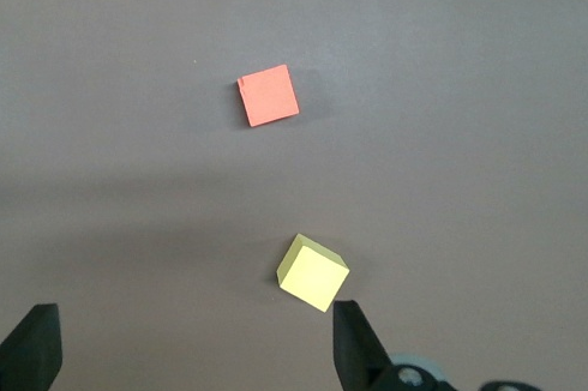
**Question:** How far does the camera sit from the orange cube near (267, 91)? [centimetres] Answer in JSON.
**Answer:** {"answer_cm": 53.8}

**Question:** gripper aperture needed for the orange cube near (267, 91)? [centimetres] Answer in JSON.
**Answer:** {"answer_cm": 5.7}

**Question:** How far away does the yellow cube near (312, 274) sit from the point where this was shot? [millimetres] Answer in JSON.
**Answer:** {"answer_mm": 553}

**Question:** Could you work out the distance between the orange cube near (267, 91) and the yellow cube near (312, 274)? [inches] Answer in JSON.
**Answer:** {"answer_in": 8.8}

